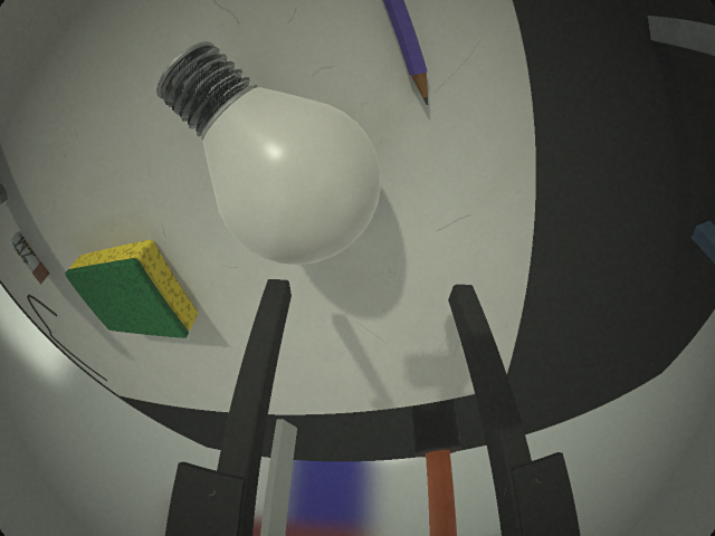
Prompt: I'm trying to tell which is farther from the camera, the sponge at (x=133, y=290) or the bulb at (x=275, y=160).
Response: The sponge sits farther back.

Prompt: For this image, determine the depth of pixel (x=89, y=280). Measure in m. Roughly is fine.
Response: That's 0.14 metres.

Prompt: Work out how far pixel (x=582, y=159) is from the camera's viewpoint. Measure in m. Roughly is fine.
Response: Close to 0.66 metres.

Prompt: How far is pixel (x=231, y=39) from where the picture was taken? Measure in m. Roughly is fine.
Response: That's 0.08 metres.

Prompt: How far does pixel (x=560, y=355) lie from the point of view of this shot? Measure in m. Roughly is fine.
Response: About 1.47 metres from the camera.

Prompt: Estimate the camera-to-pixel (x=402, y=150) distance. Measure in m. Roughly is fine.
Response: Somewhere near 0.11 metres.

